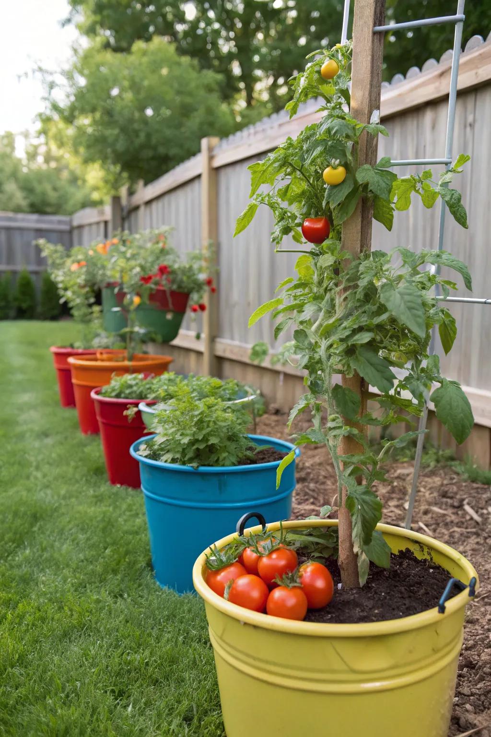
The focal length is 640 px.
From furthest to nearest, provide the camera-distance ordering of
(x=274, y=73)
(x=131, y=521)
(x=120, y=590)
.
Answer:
1. (x=274, y=73)
2. (x=131, y=521)
3. (x=120, y=590)

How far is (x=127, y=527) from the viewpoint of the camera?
2.61 meters

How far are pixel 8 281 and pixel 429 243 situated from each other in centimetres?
964

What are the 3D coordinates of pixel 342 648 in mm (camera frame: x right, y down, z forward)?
(167, 483, 1102)

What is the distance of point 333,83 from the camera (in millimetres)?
1386

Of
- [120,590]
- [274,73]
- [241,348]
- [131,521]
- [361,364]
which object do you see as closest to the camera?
[361,364]

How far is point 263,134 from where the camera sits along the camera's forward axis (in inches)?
166

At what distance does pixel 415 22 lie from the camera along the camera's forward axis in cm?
151

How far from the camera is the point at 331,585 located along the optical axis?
1322mm

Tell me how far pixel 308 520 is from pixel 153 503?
2.28 ft

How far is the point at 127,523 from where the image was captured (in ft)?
8.69

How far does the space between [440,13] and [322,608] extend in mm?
6644

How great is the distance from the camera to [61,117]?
9469 mm

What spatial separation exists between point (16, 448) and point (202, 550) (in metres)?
2.21

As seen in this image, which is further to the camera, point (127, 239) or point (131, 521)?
point (127, 239)

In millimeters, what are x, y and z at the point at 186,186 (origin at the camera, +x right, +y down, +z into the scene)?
(-530, -1629, 5719)

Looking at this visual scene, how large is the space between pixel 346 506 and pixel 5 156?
18.5 metres

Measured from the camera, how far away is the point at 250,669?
3.88 ft

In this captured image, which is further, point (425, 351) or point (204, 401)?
point (204, 401)

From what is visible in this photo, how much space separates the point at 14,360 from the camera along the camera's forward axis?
24.4ft

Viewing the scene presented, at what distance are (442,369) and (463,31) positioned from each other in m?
4.42

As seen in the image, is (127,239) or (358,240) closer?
(358,240)

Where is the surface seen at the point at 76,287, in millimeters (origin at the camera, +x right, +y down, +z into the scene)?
(-1443, -696, 5469)
